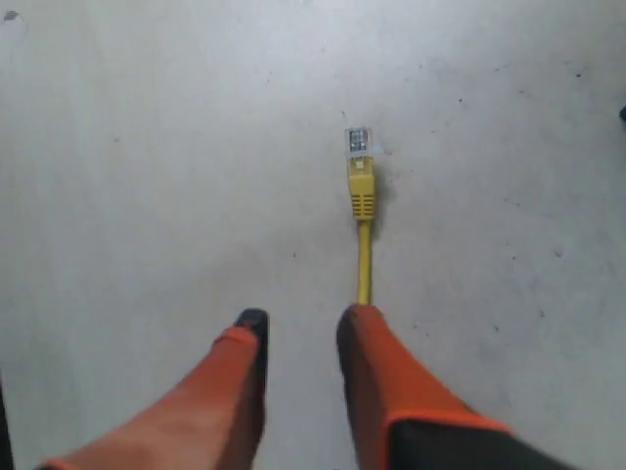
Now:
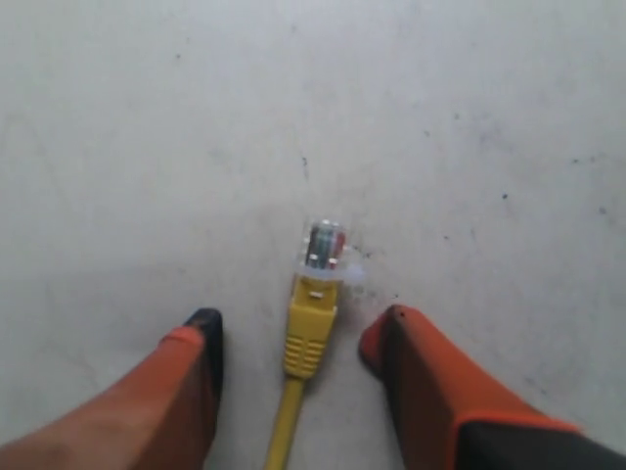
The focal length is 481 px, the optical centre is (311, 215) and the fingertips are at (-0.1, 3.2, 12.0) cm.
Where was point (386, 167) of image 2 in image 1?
[389, 103]
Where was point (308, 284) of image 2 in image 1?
[354, 161]
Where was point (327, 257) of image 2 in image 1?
[360, 143]
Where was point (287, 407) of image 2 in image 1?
[363, 243]
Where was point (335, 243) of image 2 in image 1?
[362, 135]
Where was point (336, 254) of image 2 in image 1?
[365, 140]
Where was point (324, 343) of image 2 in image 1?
[372, 195]
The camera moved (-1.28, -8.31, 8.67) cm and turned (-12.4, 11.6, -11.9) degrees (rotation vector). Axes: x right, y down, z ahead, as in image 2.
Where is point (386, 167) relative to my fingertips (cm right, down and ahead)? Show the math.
Match in image 1: (389, 103)
Lens distortion: small
With the camera's turn undone = (389, 103) rotated by (12.4, -11.6, 11.9) degrees = (327, -1)
Shift in y = -1 - 167 = -168 px
Pixels from centre = -1 - 215 = -216 px
Depth = (focal length * move down - pixels from centre * move ahead) / shift = (481 * (-8.31) - (-216) * 8.67) / (-168) = (-3997.11 - (-1872.72)) / (-168) = -2124.39 / (-168) = 12.6 cm
Right of the camera = (x - centre x) * depth / focal length = (386 - 311) * 12.6 / 481 = 2.0 cm
Down from the camera = (y - centre y) * depth / focal length = (167 - 215) * 12.6 / 481 = -1.3 cm
From the fingertips = (right, down, depth) - fingertips = (2.0, -1.3, 12.6) - (-0.1, 3.2, 12.0) = (2.1, -4.5, 0.6) cm
Between the fingers? no
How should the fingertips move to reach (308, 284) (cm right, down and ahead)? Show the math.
Match in image 1: (354, 161)
Lens distortion: small
With the camera's turn undone = (354, 161) rotated by (12.4, -11.6, 11.9) degrees = (278, 52)
Shift in y = 52 - 284 = -232 px
Pixels from centre = 52 - 215 = -163 px
Depth = (focal length * move down - pixels from centre * move ahead) / shift = (481 * (-8.31) - (-163) * 8.67) / (-232) = (-3997.11 - (-1413.21)) / (-232) = -2583.9 / (-232) = 11.1 cm
Right of the camera = (x - centre x) * depth / focal length = (308 - 311) * 11.1 / 481 = -0.1 cm
Down from the camera = (y - centre y) * depth / focal length = (284 - 215) * 11.1 / 481 = 1.6 cm
From the fingertips = (right, down, depth) - fingertips = (-0.1, 1.6, 11.1) - (-0.1, 3.2, 12.0) = (0.0, -1.6, -0.9) cm
Between the fingers? maybe
